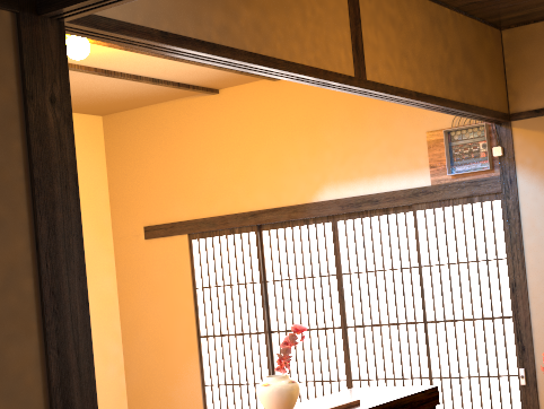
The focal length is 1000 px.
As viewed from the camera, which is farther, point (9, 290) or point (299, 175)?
point (299, 175)

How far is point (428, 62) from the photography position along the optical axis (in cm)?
547

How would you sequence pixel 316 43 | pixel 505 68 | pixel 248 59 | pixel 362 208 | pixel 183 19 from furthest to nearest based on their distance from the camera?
pixel 362 208
pixel 505 68
pixel 316 43
pixel 248 59
pixel 183 19

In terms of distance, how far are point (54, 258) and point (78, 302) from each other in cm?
16

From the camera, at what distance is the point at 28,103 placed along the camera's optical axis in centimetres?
311

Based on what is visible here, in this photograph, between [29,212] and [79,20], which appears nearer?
[29,212]

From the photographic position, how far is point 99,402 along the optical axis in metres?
8.01

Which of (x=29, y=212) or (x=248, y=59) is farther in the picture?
(x=248, y=59)

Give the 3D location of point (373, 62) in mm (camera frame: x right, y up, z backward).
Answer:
(500, 698, -4946)

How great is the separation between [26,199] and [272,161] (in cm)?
444

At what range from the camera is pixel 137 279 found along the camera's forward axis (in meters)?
8.20

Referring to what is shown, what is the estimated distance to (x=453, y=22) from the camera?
580cm

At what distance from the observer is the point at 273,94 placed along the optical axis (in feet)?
24.4

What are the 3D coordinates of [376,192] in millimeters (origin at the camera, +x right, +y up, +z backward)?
(726, 82, -6927)

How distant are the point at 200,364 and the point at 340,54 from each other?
380 centimetres

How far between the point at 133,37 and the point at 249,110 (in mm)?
4045

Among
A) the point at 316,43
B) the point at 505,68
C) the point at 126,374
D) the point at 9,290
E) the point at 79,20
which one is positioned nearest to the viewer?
the point at 9,290

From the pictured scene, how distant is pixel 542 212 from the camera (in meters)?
6.23

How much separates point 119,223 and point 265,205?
4.86ft

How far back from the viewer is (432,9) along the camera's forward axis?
220 inches

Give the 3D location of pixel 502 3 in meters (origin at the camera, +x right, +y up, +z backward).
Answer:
(1.35, 1.17, -5.81)

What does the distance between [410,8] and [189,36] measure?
6.33ft

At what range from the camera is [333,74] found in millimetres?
4605
